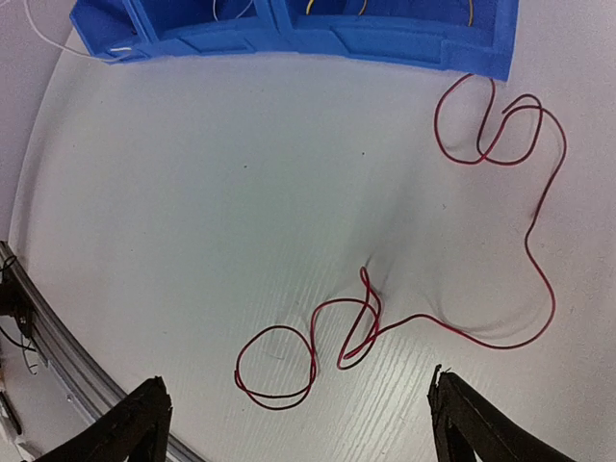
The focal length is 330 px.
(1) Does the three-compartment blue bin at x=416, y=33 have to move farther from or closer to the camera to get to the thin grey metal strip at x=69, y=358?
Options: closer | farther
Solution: farther
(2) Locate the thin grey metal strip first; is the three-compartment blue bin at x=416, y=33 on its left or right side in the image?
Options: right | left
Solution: right
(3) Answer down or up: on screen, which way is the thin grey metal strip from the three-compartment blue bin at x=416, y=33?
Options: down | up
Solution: down
